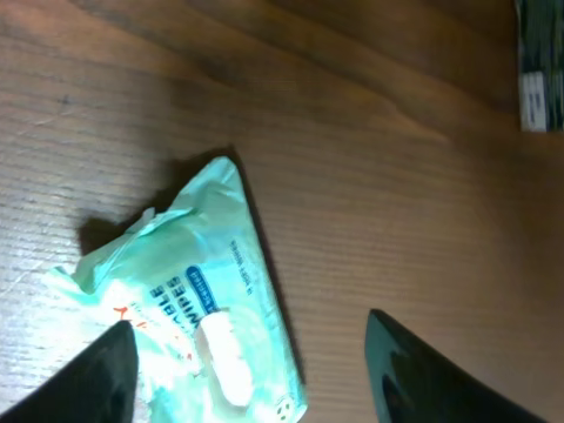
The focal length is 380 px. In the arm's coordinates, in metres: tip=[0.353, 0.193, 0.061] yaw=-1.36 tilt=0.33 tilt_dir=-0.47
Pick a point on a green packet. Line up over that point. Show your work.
Green packet: pixel (176, 280)
Where the gripper would land: (219, 293)
Gap right in the picture: about -0.014 m
Gap up in the picture: about 0.006 m
Picture right, in the arm's axes = (cos(yaw), sin(yaw)) = (cos(-1.36), sin(-1.36)) = (0.209, -0.978)
Picture up, in the arm's axes = (-sin(yaw), cos(yaw)) = (0.978, 0.209)
Move = gap right * picture right + gap up * picture up = -0.014 * (0.209, -0.978) + 0.006 * (0.978, 0.209) = (0.003, 0.015) m
Target = tip + move = (0.353, 0.193) + (0.003, 0.015) = (0.356, 0.208) m
Distance to move = sqrt(0.003^2 + 0.015^2) = 0.015 m
Lined up to begin with (within 0.02 m)? 0.015 < 0.02, so yes
